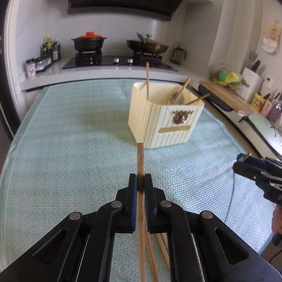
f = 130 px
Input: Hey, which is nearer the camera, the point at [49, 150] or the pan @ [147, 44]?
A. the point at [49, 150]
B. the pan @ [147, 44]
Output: A
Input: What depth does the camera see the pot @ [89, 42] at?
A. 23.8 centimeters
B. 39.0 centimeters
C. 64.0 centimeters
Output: C
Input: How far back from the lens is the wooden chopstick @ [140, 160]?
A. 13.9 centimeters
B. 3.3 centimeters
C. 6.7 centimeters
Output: A
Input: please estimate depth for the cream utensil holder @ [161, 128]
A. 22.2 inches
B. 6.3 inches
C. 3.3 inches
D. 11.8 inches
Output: D
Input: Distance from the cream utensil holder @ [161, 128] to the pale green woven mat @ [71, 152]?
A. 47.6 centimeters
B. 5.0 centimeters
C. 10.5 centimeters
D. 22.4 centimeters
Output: D
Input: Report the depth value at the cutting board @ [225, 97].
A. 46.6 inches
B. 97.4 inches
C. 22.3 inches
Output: C
